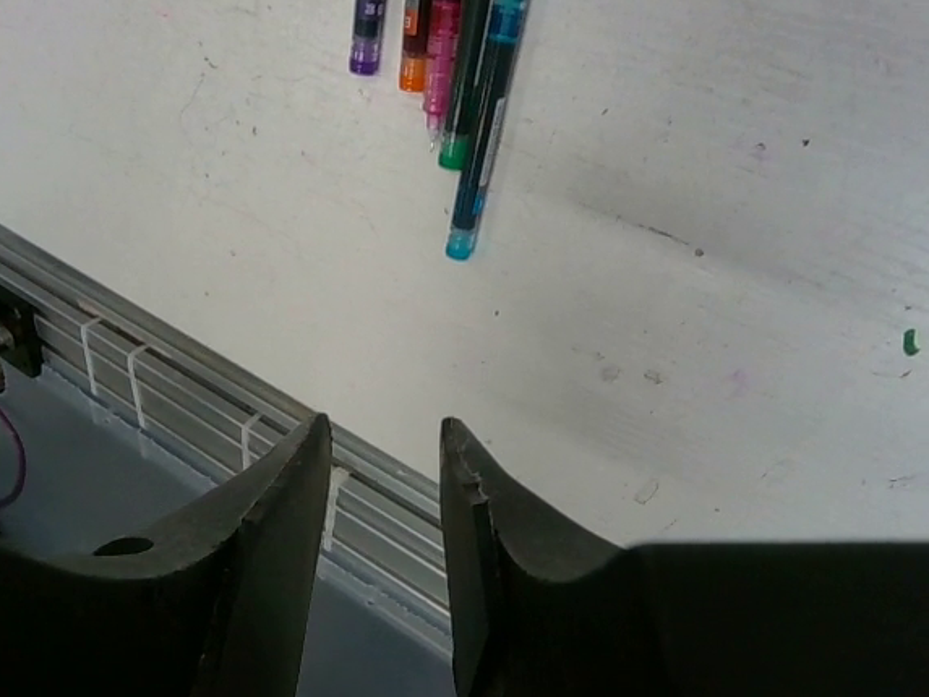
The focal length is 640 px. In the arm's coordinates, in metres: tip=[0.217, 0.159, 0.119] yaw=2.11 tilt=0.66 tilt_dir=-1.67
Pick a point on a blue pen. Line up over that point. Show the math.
Blue pen: at (492, 81)
Going straight down, the gripper lands at: (552, 283)
Gap right in the image ≈ -0.024 m
Gap up in the image ≈ 0.067 m
Image right, in the arm's axes = (cos(yaw), sin(yaw)) = (cos(2.11), sin(2.11)) = (-0.513, 0.858)
Image up, in the arm's axes = (-sin(yaw), cos(yaw)) = (-0.858, -0.513)
Move = gap right × image right + gap up × image up = -0.024 × (-0.513, 0.858) + 0.067 × (-0.858, -0.513) = (-0.045, -0.055) m
New position = tip + move = (0.217, 0.159) + (-0.045, -0.055) = (0.172, 0.104) m
Distance to move = √((-0.045)² + (-0.055)²) = 0.071 m
Lined up before moving (within 0.02 m)? 0.071 ≥ 0.02, so no
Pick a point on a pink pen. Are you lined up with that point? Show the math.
Pink pen: at (440, 78)
Going straight down, the gripper lands at: (552, 283)
Gap right in the image ≈ -0.043 m
Gap up in the image ≈ 0.066 m
Image right, in the arm's axes = (cos(yaw), sin(yaw)) = (cos(2.11), sin(2.11)) = (-0.513, 0.858)
Image up, in the arm's axes = (-sin(yaw), cos(yaw)) = (-0.858, -0.513)
Move = gap right × image right + gap up × image up = -0.043 × (-0.513, 0.858) + 0.066 × (-0.858, -0.513) = (-0.035, -0.071) m
New position = tip + move = (0.217, 0.159) + (-0.035, -0.071) = (0.182, 0.088) m
Distance to move = √((-0.035)² + (-0.071)²) = 0.079 m
Lined up (within 0.02 m)? 0.079 ≥ 0.02, so no
